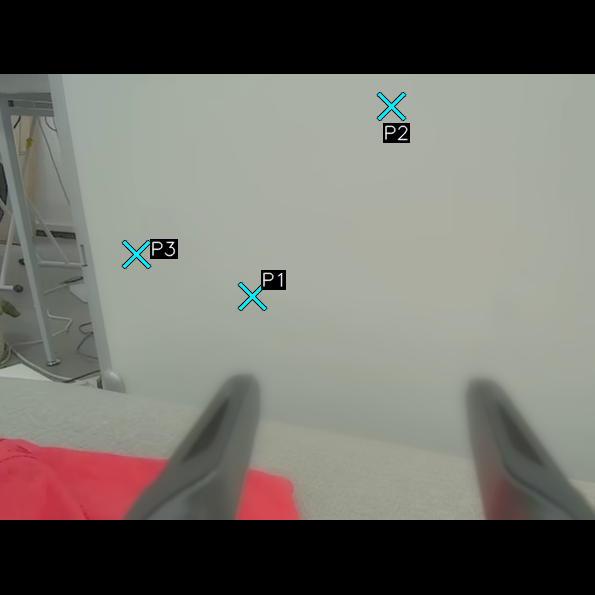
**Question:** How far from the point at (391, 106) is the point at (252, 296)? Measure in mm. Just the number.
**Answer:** 285

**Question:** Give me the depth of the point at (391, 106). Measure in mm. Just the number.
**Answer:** 547

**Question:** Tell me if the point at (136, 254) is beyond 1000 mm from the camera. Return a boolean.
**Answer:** False

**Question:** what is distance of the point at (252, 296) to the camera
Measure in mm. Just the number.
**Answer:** 688

